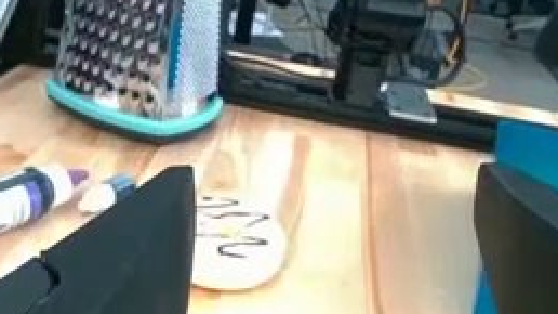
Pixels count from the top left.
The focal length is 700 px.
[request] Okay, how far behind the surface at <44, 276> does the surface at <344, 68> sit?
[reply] 0.654 meters
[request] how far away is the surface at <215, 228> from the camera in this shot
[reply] 0.461 meters
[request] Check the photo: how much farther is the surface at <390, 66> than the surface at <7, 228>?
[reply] 0.278 meters
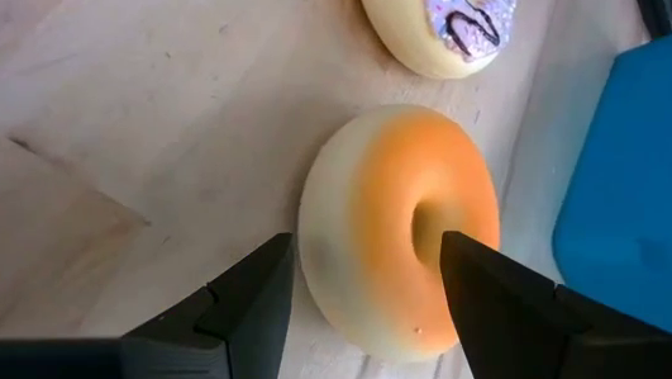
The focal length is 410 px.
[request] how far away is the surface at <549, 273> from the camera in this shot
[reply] 0.246 meters
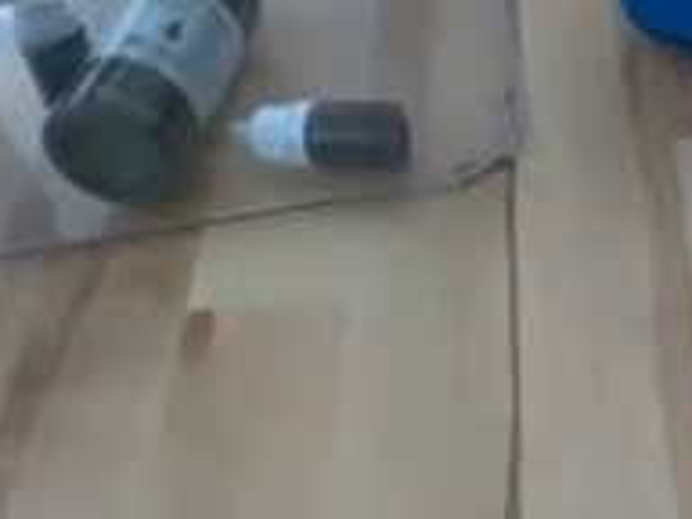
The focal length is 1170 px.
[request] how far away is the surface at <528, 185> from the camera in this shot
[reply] 0.316 meters
